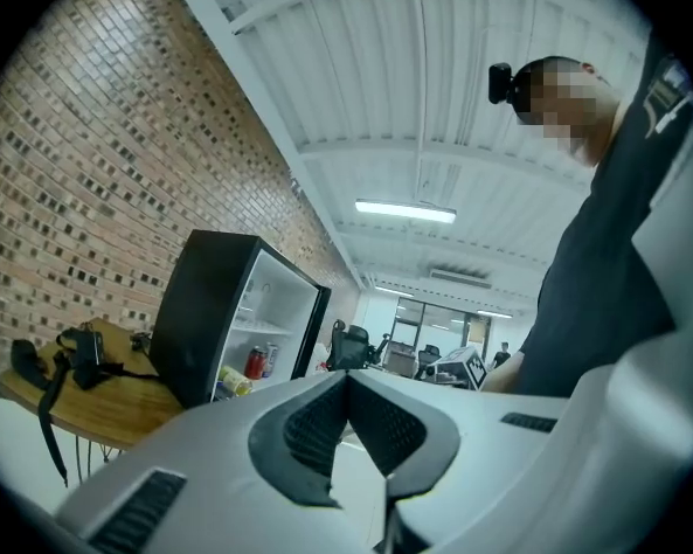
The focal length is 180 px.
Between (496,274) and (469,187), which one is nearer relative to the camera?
(469,187)

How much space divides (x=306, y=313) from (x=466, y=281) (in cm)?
422.9

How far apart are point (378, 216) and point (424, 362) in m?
3.075

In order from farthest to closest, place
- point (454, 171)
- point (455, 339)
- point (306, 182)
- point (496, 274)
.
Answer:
point (455, 339)
point (496, 274)
point (306, 182)
point (454, 171)

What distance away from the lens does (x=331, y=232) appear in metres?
3.183

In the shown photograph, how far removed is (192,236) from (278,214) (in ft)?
5.051

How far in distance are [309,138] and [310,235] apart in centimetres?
135.8

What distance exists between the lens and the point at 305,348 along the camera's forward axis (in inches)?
28.44

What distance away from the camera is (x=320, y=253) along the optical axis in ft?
10.056

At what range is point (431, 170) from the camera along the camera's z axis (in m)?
1.861

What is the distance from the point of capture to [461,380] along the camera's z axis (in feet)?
0.771

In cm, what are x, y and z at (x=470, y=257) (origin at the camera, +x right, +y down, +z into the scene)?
(247.1, -39.4, 311.9)

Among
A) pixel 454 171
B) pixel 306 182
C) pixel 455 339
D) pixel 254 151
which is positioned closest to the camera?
pixel 254 151

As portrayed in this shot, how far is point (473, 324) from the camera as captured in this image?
4.564 metres

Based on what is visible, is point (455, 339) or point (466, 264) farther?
point (455, 339)

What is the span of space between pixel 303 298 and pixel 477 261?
3741 mm

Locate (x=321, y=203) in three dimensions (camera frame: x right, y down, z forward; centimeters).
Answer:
(-38.7, -117.4, 269.3)

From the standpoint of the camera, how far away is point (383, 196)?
102.03 inches

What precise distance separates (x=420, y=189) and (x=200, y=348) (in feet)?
8.916

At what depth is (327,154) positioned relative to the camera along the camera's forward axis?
74.33 inches

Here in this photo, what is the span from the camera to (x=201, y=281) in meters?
0.394

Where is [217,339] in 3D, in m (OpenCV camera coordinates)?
(-0.289, 0.140, 0.329)
